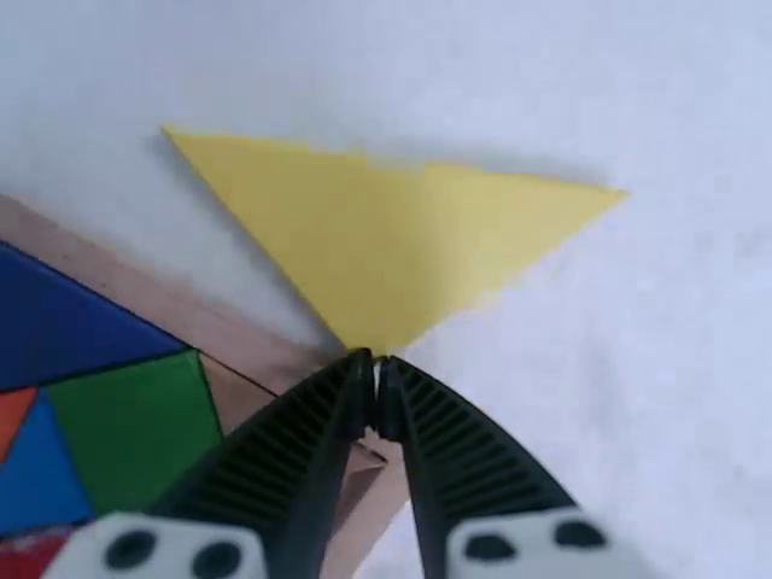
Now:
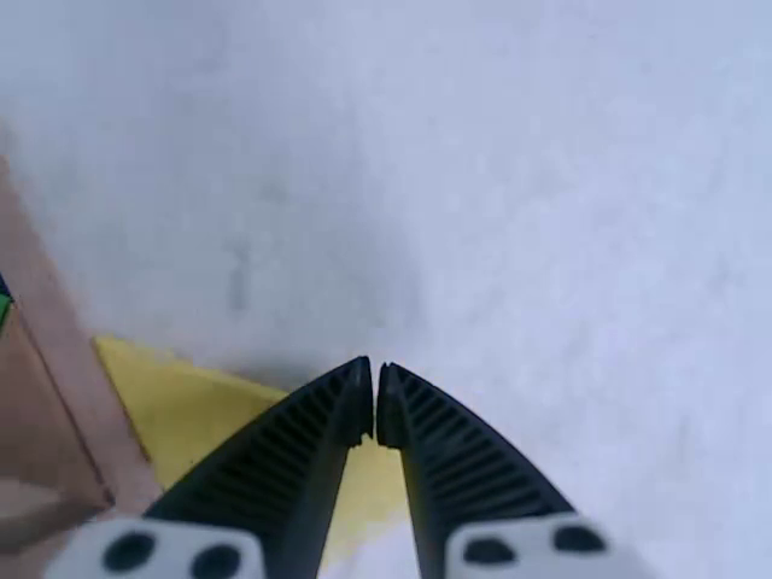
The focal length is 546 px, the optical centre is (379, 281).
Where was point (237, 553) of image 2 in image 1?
on the gripper
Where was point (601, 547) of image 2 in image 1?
on the gripper
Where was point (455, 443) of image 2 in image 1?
on the gripper
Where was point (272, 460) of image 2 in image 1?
on the gripper
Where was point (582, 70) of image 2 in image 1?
out of view
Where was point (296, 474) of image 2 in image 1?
on the gripper
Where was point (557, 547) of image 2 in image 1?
on the gripper
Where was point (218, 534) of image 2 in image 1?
on the gripper
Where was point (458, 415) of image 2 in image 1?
on the gripper
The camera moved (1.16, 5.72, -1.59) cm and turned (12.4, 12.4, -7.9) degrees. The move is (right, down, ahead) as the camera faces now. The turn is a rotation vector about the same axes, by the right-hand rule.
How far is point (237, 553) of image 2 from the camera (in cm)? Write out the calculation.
Match in image 1: it moves with the camera, so can't triangulate
Depth by eye ≈ 7.3 cm
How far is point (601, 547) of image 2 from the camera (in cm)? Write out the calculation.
Match in image 1: it moves with the camera, so can't triangulate
Depth by eye ≈ 7.6 cm
